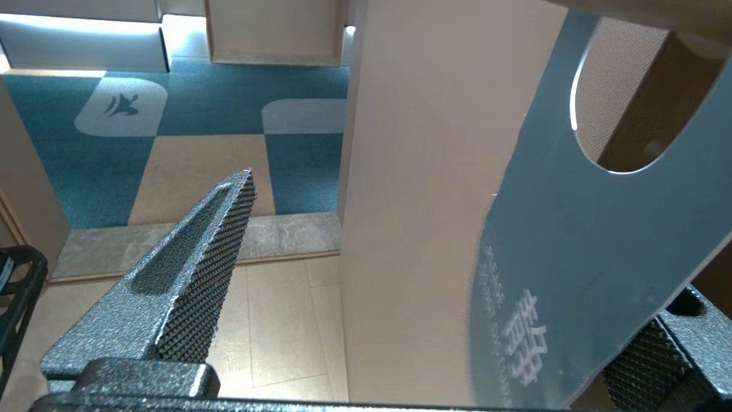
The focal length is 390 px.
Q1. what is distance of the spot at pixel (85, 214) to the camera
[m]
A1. 1.457 m

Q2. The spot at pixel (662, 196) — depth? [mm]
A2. 81 mm

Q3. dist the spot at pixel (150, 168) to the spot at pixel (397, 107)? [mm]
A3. 1565 mm

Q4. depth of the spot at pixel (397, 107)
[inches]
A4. 21.0 in

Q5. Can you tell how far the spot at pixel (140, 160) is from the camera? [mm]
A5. 1772 mm

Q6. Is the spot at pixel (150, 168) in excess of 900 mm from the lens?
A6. yes

